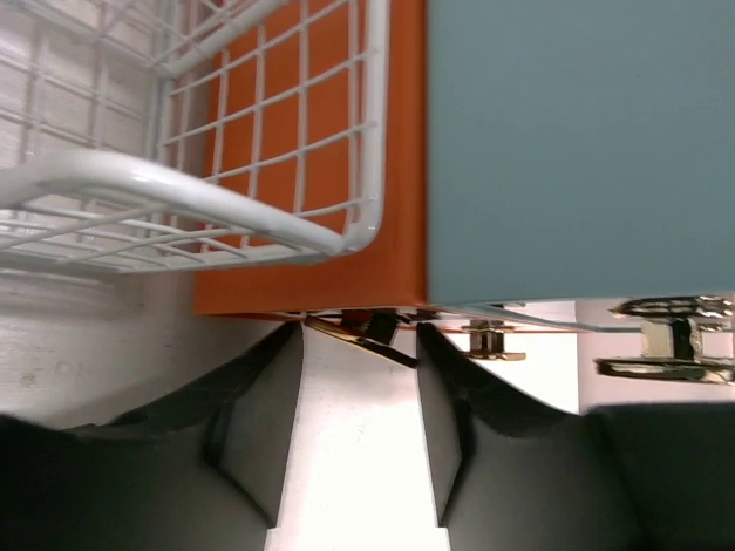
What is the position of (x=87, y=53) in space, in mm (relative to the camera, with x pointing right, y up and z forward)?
(-70, 55, 114)

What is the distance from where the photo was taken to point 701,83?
6.1cm

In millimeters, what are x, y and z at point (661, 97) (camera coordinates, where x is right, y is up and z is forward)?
(41, 25, 63)

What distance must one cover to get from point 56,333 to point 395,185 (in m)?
0.083

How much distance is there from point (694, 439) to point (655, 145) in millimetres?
46

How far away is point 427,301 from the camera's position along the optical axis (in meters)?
0.082

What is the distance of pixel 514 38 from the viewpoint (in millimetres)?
77

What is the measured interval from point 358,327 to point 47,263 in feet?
0.248

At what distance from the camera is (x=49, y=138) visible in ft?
0.346

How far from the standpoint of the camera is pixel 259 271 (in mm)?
105

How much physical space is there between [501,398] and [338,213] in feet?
0.146

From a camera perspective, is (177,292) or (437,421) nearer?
(437,421)

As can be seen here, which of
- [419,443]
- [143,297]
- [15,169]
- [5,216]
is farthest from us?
[419,443]

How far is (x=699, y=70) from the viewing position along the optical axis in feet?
0.200

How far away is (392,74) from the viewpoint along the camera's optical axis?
88mm

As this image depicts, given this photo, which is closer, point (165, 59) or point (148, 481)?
point (148, 481)

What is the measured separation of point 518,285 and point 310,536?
0.135 m

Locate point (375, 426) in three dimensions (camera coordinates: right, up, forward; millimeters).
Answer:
(4, -65, 197)

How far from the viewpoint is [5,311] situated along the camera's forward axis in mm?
97

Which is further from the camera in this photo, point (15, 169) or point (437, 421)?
point (437, 421)

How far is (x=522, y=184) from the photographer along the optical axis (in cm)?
7.3

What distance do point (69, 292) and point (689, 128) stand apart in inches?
4.88

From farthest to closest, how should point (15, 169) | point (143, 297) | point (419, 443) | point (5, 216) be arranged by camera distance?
1. point (419, 443)
2. point (143, 297)
3. point (5, 216)
4. point (15, 169)
